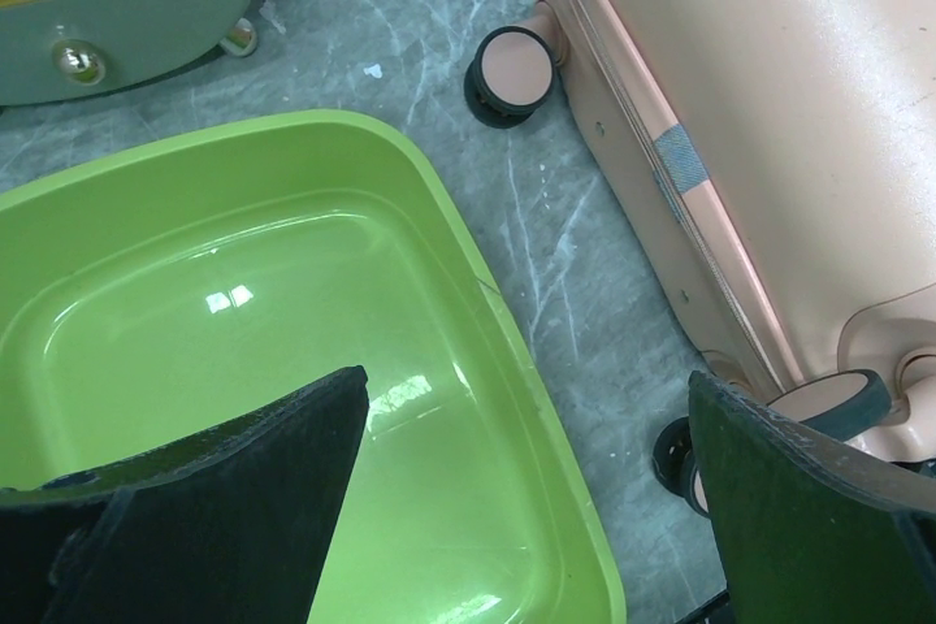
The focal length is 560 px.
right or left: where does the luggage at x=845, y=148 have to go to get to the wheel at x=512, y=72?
left
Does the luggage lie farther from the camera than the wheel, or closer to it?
closer
